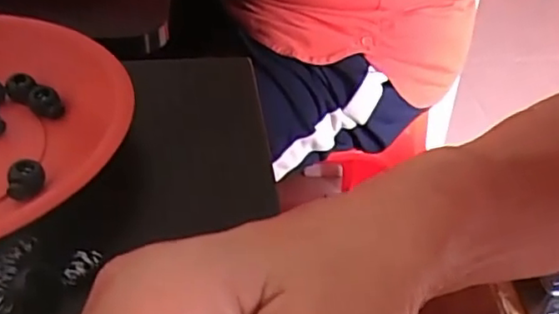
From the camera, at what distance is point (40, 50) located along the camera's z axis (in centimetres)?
35.5

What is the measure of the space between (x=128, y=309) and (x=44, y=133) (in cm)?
22.0

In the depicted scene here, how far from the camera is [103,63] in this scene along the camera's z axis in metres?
0.338

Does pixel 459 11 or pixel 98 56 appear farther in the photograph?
pixel 459 11

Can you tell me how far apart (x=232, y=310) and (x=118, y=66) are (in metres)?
0.225

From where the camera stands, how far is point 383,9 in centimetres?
72.4

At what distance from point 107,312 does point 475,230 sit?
121mm

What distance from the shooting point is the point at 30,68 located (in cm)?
35.6

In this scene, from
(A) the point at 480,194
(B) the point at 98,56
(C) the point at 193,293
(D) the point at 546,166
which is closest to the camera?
(C) the point at 193,293

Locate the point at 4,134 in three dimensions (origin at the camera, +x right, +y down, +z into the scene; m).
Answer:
(-0.141, -0.012, 0.318)

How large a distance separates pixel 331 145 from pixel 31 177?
499 millimetres

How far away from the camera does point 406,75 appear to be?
758 millimetres

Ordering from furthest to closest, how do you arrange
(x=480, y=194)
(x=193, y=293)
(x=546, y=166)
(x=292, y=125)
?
(x=292, y=125) → (x=546, y=166) → (x=480, y=194) → (x=193, y=293)

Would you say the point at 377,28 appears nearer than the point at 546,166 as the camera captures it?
No

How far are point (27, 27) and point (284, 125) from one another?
1.269 ft

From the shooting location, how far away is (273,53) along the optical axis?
0.751 metres

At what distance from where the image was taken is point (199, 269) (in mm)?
135

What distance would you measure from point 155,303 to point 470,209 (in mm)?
110

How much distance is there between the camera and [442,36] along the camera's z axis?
0.770m

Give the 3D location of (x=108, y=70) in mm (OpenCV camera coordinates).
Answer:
(-92, -47, 333)

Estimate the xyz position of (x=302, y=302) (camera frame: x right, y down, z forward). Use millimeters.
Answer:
(5, 32, 132)

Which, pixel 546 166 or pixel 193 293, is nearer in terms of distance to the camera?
pixel 193 293

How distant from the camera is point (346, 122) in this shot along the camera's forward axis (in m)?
0.735
